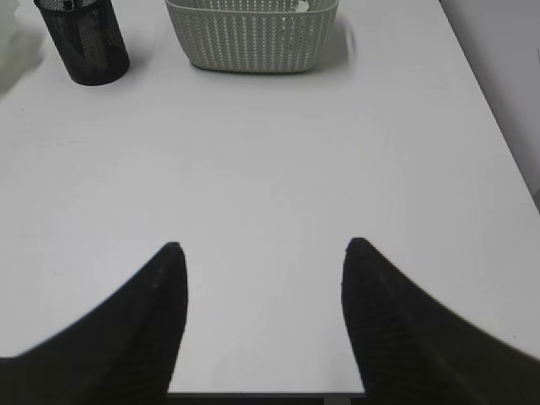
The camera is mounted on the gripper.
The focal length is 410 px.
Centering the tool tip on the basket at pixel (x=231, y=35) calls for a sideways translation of 1.3 inches to the left.
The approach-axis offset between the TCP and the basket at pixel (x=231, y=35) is 15.5 inches.
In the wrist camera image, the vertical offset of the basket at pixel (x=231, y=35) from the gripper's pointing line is 1.4 inches up.
